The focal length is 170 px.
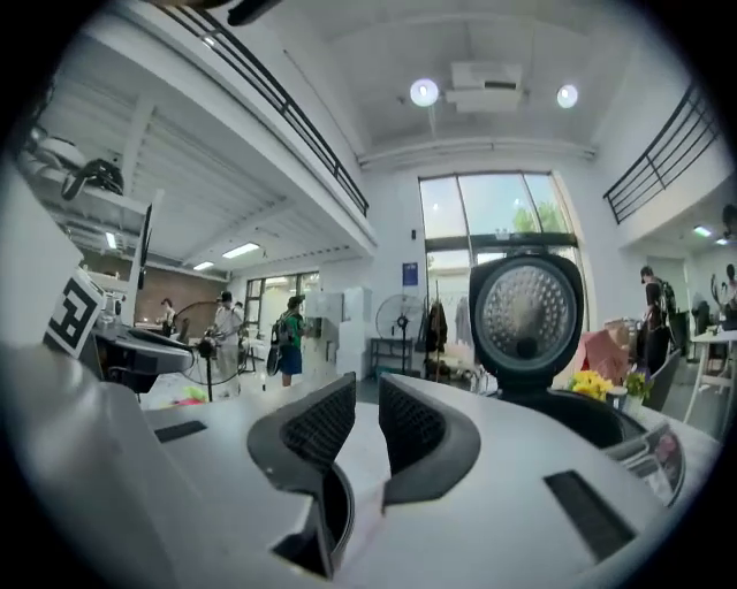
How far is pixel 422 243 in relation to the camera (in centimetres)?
330.1

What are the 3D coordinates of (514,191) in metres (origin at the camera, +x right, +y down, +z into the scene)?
(3.308, -2.258, 2.938)

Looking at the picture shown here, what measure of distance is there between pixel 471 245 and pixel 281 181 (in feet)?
11.097

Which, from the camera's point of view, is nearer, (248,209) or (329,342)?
(248,209)

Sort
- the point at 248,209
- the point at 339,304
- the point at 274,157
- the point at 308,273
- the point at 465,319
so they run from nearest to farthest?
the point at 274,157 < the point at 248,209 < the point at 465,319 < the point at 339,304 < the point at 308,273

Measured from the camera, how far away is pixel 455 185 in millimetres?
3425

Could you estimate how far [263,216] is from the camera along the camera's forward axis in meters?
2.188

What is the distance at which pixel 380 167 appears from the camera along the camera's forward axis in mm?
3625

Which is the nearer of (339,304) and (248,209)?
(248,209)

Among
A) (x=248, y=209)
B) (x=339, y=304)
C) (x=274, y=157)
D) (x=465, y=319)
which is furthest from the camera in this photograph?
(x=339, y=304)

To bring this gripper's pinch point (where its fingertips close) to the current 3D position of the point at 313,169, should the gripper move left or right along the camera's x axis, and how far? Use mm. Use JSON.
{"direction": "left", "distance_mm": 589}

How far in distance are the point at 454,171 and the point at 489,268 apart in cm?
452.9

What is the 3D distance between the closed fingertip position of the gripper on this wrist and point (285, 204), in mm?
2513

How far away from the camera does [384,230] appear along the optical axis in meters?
3.601

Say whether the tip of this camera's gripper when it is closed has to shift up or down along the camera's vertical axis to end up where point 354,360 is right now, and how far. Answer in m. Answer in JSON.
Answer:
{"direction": "down", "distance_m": 1.137}

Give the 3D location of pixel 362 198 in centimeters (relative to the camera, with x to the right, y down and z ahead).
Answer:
(-13.8, -201.2, 352.3)

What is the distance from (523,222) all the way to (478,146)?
1915 millimetres

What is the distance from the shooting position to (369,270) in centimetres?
356.2

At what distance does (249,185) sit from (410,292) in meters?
3.038

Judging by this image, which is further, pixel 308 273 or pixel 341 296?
pixel 308 273

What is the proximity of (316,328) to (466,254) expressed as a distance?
131.79 inches

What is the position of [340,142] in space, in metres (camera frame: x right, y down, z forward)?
(-0.582, -3.072, 2.919)

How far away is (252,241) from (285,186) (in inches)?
88.07

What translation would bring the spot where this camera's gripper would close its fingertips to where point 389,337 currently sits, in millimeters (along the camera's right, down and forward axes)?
(398, 810, 3007)

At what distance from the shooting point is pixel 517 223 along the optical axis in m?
2.856

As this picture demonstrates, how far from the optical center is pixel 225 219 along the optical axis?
231.9cm

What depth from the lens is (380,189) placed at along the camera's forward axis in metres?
3.786
